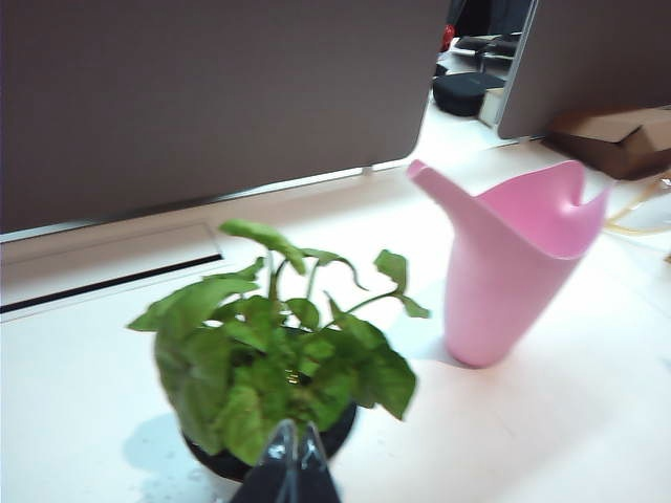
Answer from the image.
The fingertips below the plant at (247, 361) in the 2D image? yes
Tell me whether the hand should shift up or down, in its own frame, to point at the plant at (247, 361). down
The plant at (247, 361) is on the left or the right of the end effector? left
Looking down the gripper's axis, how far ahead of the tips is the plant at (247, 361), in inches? 6.0 inches
